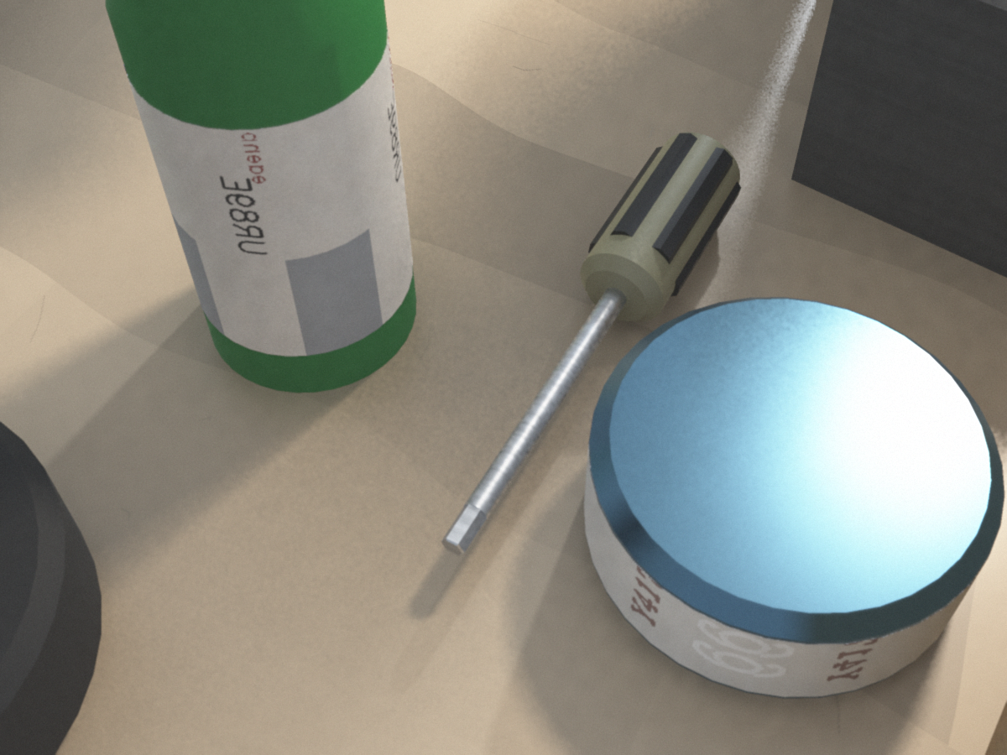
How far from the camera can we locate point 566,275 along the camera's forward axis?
331mm

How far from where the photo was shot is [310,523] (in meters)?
0.287

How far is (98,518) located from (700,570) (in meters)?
0.140

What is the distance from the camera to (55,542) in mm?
248

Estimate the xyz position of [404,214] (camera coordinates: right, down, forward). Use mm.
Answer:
(-23, -38, 293)

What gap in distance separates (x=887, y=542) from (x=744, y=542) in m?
0.028

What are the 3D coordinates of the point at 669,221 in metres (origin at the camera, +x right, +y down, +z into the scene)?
(0.041, -0.039, 0.311)

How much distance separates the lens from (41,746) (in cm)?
24.5

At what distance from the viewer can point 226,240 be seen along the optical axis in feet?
0.877

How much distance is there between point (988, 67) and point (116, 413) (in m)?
0.223

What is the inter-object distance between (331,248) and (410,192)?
0.083 metres

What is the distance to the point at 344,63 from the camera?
0.239 metres

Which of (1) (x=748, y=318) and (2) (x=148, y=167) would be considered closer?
(1) (x=748, y=318)

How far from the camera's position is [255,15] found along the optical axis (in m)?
0.225

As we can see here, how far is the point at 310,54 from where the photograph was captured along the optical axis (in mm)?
232

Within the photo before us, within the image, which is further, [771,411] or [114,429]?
[114,429]

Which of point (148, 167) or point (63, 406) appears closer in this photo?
point (63, 406)

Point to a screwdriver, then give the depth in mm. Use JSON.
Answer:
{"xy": [623, 285], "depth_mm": 306}
